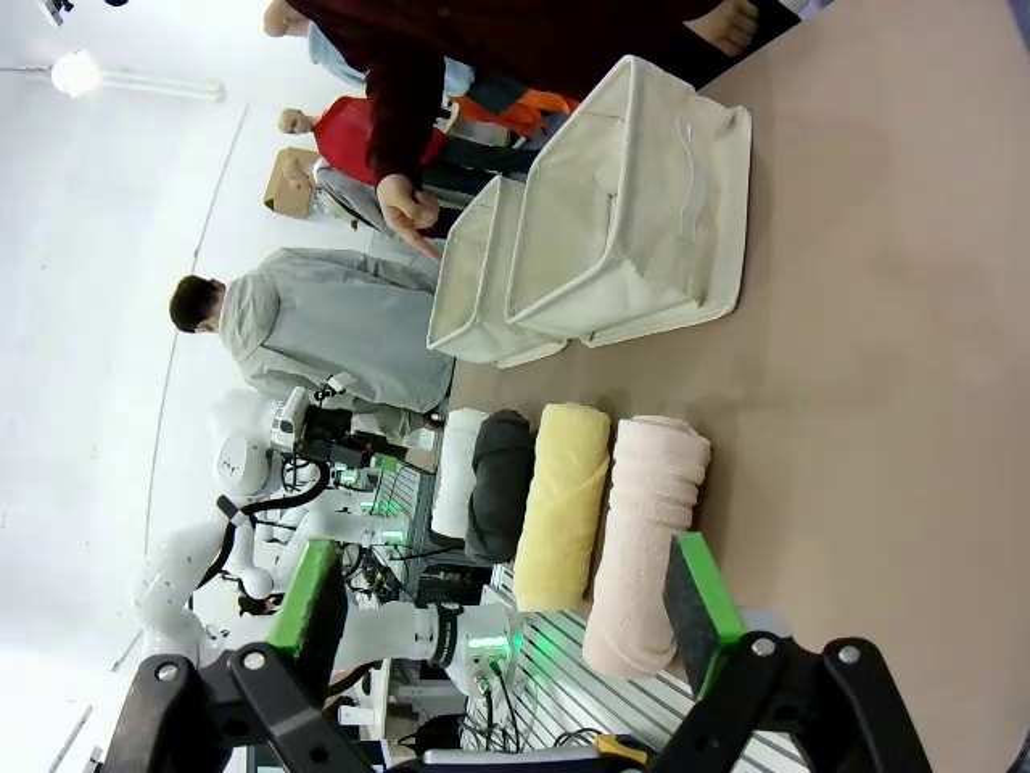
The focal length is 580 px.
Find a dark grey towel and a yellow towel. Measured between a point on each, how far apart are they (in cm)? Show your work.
Dark grey towel: at (502, 458), depth ≈ 78.1 cm
Yellow towel: at (564, 508), depth ≈ 58.7 cm
Gap in the image plane ≈ 7.3 cm
Depth gap = 78.1 - 58.7 = 19.4 cm
Distance = sqrt(gap in the image plane^2 + depth gap^2) = sqrt(7.3^2 + 19.4^2) = 20.7 cm
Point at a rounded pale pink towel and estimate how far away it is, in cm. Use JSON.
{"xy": [663, 458], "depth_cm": 44.7}
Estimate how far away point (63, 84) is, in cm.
342.3
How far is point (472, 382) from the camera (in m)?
1.160
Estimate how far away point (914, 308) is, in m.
0.308
